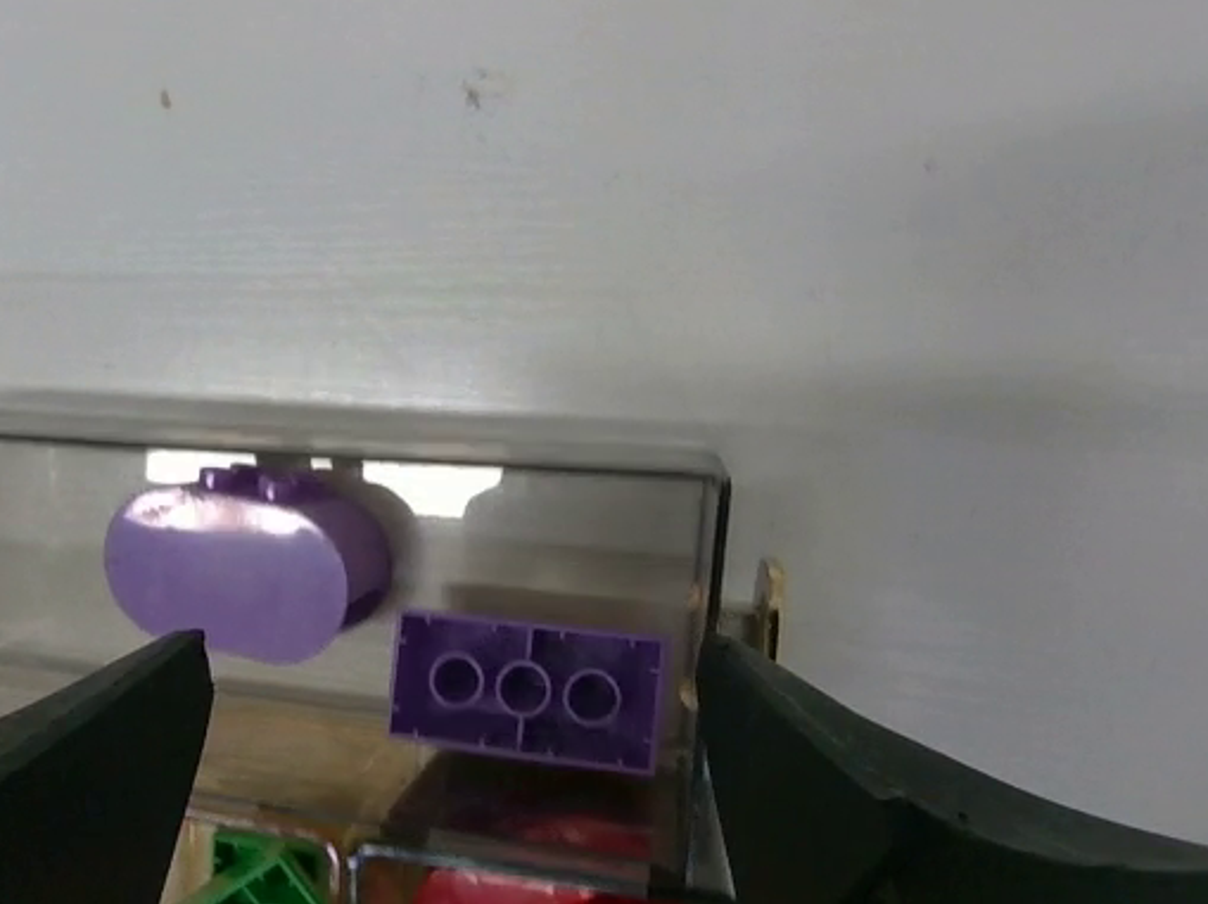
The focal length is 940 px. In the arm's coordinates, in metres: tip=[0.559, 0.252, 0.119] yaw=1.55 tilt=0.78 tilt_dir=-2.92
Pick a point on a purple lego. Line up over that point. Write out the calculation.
Purple lego: pixel (494, 686)
Spot straight below the gripper: (546, 570)
Error right in the image: about -0.007 m
Error up in the image: about -0.023 m
Image right, in the arm's axes = (cos(yaw), sin(yaw)) = (cos(1.55), sin(1.55)) = (0.021, 1.000)
Image up, in the arm's axes = (-sin(yaw), cos(yaw)) = (-1.000, 0.021)
Move = error right * image right + error up * image up = -0.007 * (0.021, 1.000) + (-0.023) * (-1.000, 0.021) = (0.023, -0.007) m
Goal = tip + move = (0.559, 0.252) + (0.023, -0.007) = (0.582, 0.245) m
Length of the move = sqrt(0.023^2 + (-0.007)^2) = 0.024 m
Lined up before the move (within 0.02 m)? 0.024 >= 0.02, so no
